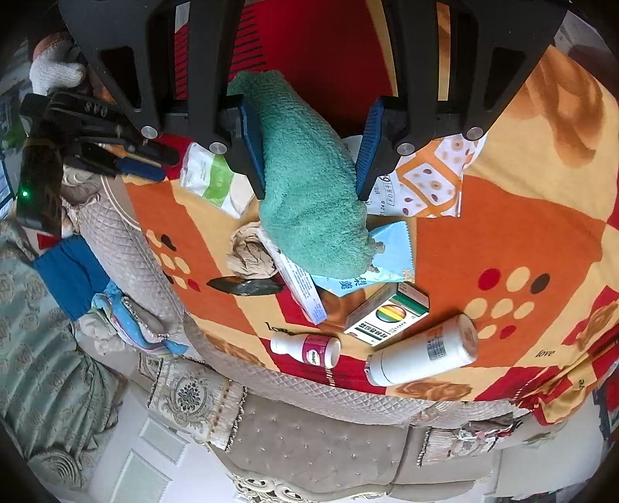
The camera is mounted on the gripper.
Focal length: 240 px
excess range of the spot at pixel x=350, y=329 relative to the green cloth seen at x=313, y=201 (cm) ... 17.3
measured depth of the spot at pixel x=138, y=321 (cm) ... 91.3
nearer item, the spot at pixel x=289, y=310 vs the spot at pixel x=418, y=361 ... spot at pixel x=418, y=361
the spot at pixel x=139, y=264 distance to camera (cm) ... 83.7
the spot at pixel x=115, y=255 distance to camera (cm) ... 73.2
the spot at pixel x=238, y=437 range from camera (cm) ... 112.2
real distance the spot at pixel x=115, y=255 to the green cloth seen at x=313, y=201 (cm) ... 102.1
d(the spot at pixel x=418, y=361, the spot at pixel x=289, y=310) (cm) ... 19.4
